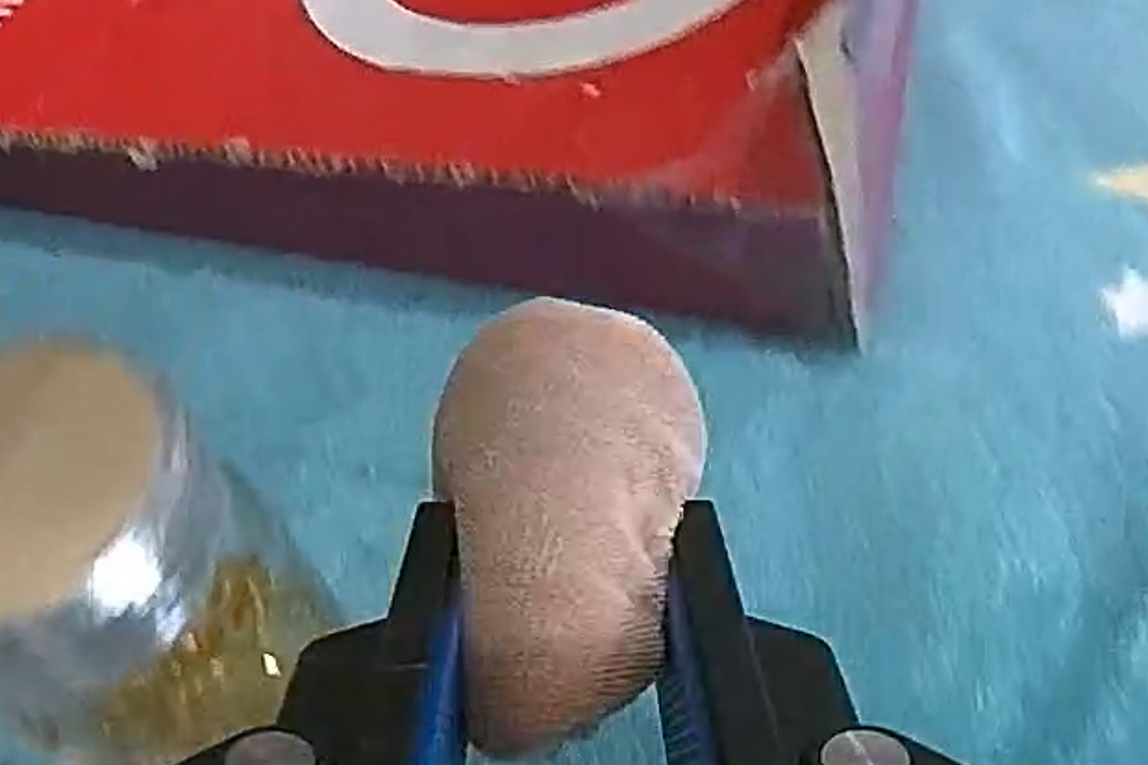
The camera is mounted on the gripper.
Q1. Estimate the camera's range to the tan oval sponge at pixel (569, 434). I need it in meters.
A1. About 0.114 m.

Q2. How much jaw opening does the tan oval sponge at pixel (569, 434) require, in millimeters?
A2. I'd estimate 22 mm.

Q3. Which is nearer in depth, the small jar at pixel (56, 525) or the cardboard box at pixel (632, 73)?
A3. The small jar, it seems.

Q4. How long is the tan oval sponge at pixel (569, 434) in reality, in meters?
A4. It comes to about 0.046 m.

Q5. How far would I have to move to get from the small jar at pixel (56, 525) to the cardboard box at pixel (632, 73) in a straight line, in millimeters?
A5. Looks like 179 mm.

